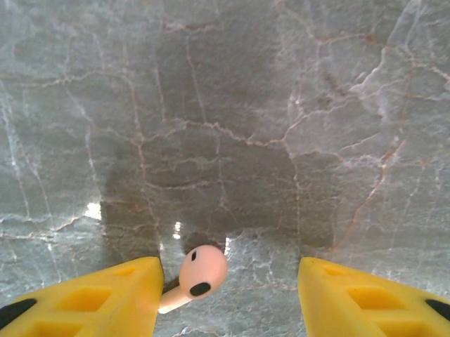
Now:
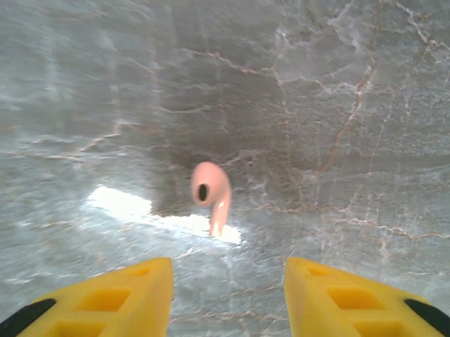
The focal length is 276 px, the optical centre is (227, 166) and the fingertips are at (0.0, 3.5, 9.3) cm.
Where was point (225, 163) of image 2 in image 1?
[225, 242]
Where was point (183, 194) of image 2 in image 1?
[175, 273]
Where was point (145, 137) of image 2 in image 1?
[130, 216]
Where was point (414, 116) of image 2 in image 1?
[445, 190]
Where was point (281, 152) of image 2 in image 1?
[290, 229]
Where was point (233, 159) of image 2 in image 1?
[234, 238]
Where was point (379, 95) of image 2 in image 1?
[406, 167]
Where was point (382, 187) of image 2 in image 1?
[403, 262]
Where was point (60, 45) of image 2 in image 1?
[21, 115]
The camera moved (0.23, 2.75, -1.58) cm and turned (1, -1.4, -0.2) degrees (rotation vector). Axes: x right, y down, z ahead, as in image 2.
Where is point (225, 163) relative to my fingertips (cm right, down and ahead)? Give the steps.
Match in image 1: (225, 242)
Lens distortion: small
Corrected for the turn = (225, 242) rotated by (-1, 1.4, 0.2) degrees = (231, 247)
Parallax in y = 247 - 163 = 84 px
Pixels from centre = 247 - 166 = 81 px
Depth = (focal length * move down - pixels from centre * move ahead) / parallax = (276 * 2.75 - 81 * (-1.58)) / 84 = (759 - (-127.98)) / 84 = 886.98 / 84 = 10.6 cm
Right of the camera = (x - centre x) * depth / focal length = (225 - 227) * 10.6 / 276 = -0.1 cm
Down from the camera = (y - centre y) * depth / focal length = (163 - 166) * 10.6 / 276 = -0.1 cm
From the fingertips = (right, down, depth) - fingertips = (-0.1, -0.1, 10.6) - (0.0, 3.5, 9.3) = (-0.1, -3.6, 1.3) cm
If I closed now, would that point be between the fingertips? no
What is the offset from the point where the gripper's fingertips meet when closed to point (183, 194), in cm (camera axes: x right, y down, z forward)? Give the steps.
Match in image 1: (175, 273)
Lens distortion: small
Corrected for the turn = (175, 273) rotated by (-1, 1.4, 0.2) degrees = (181, 278)
Parallax in y = 278 - 194 = 84 px
Pixels from centre = 278 - 166 = 112 px
Depth = (focal length * move down - pixels from centre * move ahead) / parallax = (276 * 2.75 - 112 * (-1.58)) / 84 = (759 - (-176.96)) / 84 = 935.96 / 84 = 11.1 cm
Right of the camera = (x - centre x) * depth / focal length = (183 - 227) * 11.1 / 276 = -1.8 cm
Down from the camera = (y - centre y) * depth / focal length = (194 - 166) * 11.1 / 276 = 1.1 cm
From the fingertips = (right, down, depth) - fingertips = (-1.8, 1.1, 11.1) - (0.0, 3.5, 9.3) = (-1.8, -2.4, 1.8) cm
If I closed now, would that point be between the fingertips? no
